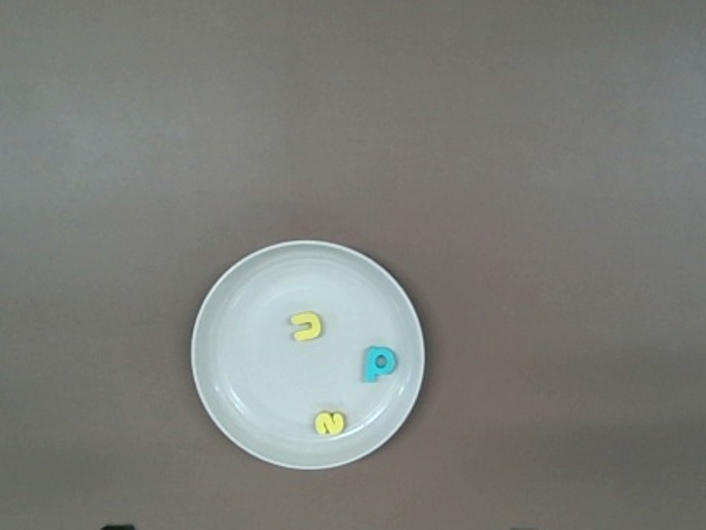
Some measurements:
### Please tell me the depth of the spot at (512, 48) as seen from the camera. Use meters. No need to be exact.
The spot at (512, 48) sits about 0.53m away.

### What is the true 3D distance from the spot at (512, 48) to the spot at (0, 352), in meters? No need to be exact.
My estimate is 0.52m.

### How long would a straight line from the spot at (677, 316) to the beige plate @ (254, 378) be, in meters? No need to be exact.
Around 0.37m, point to point.

### Find the distance between the beige plate @ (254, 378) and the camera. Use meters. No need to be exact.
The beige plate @ (254, 378) sits about 0.56m away.

### The spot at (0, 352) is how far from the camera, in meters? No need to be exact.
It's about 0.57m away.

### How far off is the spot at (381, 233) from whoever took this picture, in meters? No need to be exact.
It's 0.55m away.

### Looking at this photo, what's the depth of the spot at (670, 58), in meters? No need to be exact.
The depth is 0.52m.

